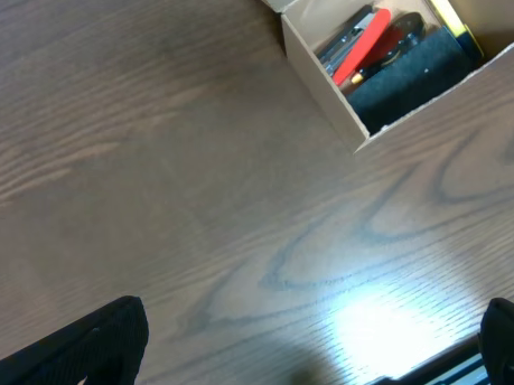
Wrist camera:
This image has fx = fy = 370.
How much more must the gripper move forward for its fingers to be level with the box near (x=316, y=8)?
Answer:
Projected onto the approach axis, the distance from the fingertips to the box near (x=316, y=8) comes to 31.7 cm.
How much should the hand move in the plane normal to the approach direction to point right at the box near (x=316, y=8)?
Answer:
In the gripper's own frame, pointing the fingers straight at the box near (x=316, y=8) calls for a shift of 0.5 cm right and 7.4 cm up.
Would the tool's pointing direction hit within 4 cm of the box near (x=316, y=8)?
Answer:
no
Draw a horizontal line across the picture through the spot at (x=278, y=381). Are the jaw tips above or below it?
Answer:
In the picture, the jaw tips are above the spot at (x=278, y=381).
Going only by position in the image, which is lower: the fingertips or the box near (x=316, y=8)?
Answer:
The fingertips are lower in the image.
